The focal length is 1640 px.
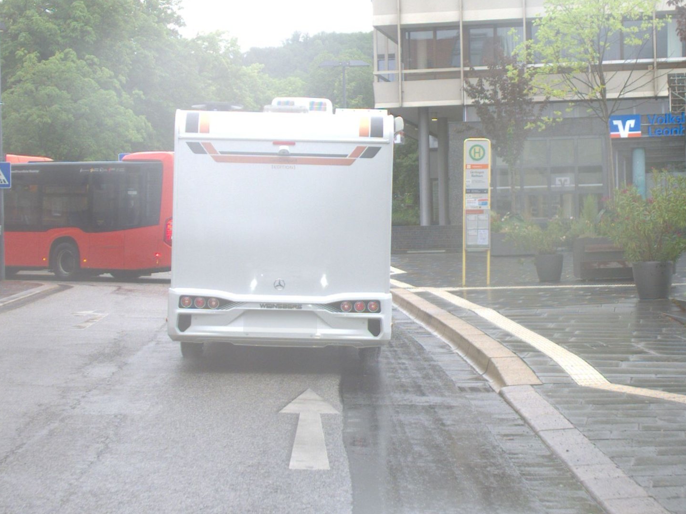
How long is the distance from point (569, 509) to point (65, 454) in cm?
350

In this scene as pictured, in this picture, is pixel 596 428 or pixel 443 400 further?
pixel 443 400

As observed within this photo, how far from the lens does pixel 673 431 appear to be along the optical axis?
1176 centimetres

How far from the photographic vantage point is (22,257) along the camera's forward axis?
40.8 meters

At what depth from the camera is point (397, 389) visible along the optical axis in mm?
16042

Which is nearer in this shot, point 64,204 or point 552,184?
point 64,204

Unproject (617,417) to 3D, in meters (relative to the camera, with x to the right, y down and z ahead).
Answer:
(2.11, 1.23, 12.56)

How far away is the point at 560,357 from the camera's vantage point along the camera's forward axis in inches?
671

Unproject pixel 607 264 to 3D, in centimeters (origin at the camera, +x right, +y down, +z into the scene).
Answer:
(530, 15, 3282)

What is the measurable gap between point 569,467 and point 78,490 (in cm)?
322

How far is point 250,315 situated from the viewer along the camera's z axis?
1606cm

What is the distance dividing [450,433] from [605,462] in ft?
5.94

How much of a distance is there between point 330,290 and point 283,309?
51 cm

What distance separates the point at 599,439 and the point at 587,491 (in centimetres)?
200

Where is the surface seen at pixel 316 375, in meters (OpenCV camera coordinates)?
(-0.27, 1.17, 16.19)

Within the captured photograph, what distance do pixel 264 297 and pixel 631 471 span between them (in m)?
6.50

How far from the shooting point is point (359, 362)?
19.7m

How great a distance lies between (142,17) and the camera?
229 feet

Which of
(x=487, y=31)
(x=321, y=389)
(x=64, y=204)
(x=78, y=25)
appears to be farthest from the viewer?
(x=487, y=31)

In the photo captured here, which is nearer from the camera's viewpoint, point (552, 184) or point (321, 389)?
point (321, 389)

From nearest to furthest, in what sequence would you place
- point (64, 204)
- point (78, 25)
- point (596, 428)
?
point (596, 428) → point (64, 204) → point (78, 25)

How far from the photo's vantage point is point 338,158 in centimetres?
1610

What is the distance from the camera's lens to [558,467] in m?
10.6
